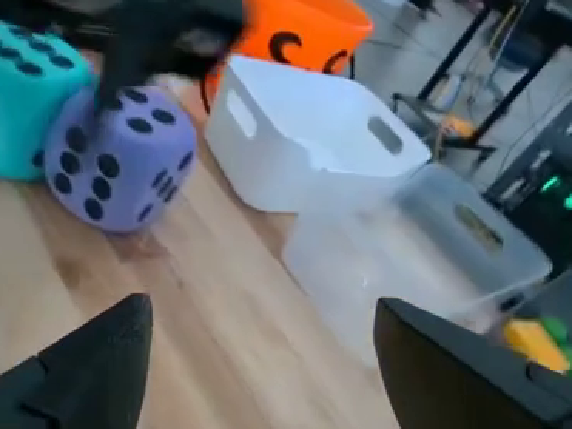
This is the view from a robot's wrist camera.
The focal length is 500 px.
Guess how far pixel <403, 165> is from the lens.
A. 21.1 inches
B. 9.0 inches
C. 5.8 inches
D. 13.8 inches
A
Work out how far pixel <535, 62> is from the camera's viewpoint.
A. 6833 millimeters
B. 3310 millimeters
B
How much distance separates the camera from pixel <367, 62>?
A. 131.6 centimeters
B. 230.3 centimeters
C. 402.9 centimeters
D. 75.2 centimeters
C
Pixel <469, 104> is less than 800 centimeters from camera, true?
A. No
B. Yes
B
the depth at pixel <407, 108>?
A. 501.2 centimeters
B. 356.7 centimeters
B
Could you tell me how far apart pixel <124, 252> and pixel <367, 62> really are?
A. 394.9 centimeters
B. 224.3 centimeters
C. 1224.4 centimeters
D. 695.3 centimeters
A
